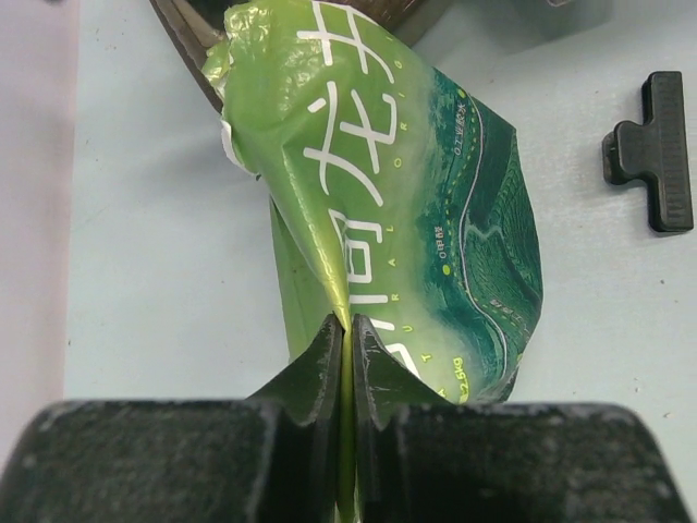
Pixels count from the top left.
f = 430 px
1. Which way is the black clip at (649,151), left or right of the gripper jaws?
Right.
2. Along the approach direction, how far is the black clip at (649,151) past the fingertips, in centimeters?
13.5 cm.
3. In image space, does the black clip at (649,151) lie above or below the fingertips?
Above.
